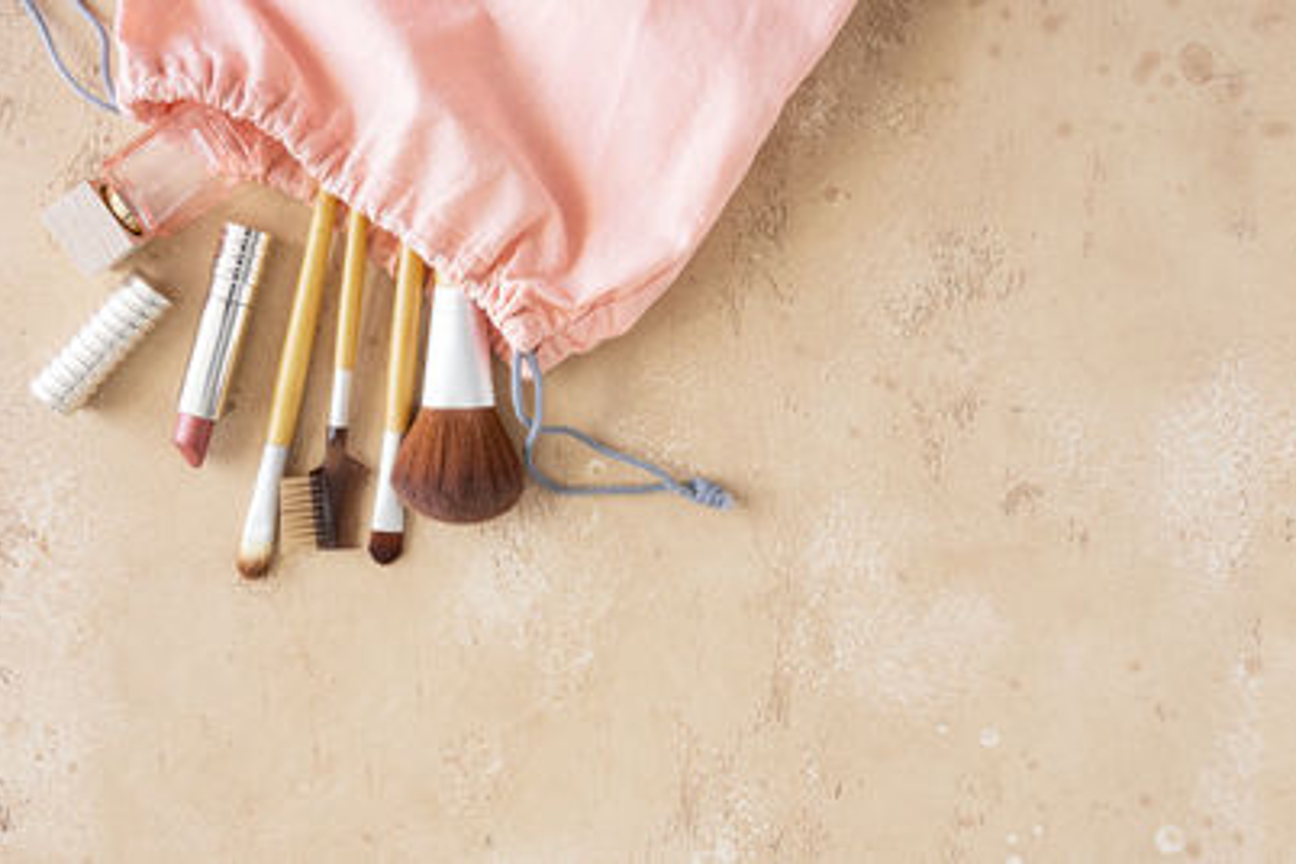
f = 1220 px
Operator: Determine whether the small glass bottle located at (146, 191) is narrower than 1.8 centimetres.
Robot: Nope
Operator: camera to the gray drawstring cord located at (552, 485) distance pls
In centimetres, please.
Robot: 40.7 centimetres
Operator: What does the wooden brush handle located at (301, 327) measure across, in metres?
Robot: 0.009 metres
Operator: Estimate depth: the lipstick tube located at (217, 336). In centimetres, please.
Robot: 39.5 centimetres
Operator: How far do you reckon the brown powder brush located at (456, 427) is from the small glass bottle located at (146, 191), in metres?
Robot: 0.129 metres
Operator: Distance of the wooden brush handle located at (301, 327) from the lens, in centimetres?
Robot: 39.5 centimetres
